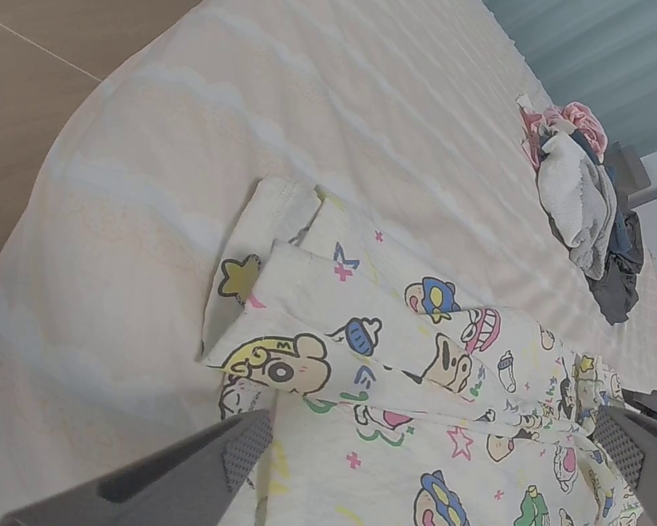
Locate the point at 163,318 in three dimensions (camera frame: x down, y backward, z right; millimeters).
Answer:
(22, -139, -66)

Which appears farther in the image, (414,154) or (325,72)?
(414,154)

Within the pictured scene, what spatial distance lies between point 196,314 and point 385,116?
232 mm

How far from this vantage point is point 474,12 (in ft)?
2.33

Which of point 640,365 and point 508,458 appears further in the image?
point 640,365

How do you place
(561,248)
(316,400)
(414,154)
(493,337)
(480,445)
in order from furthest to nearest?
(561,248) → (414,154) → (493,337) → (480,445) → (316,400)

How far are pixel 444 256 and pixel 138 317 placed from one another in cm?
22.0

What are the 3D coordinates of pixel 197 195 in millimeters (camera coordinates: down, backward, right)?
(-31, -166, -63)

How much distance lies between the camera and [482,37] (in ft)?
2.16

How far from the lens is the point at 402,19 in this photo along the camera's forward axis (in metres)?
0.39

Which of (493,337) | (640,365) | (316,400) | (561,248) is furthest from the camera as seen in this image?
(640,365)

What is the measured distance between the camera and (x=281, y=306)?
129 mm

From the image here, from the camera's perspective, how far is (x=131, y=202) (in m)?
0.15

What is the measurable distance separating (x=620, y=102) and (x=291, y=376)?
2.09 m

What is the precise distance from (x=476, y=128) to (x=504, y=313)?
0.29 m

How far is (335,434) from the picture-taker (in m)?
0.15

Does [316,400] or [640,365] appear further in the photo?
[640,365]

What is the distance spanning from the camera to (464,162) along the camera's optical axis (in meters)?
0.35

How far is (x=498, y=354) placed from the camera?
24.8 cm

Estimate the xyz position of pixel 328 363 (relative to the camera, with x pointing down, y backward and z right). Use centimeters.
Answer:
(4.0, -13.9, -0.1)

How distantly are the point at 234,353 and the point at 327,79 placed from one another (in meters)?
0.22

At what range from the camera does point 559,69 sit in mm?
1250

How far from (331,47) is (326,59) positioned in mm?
22
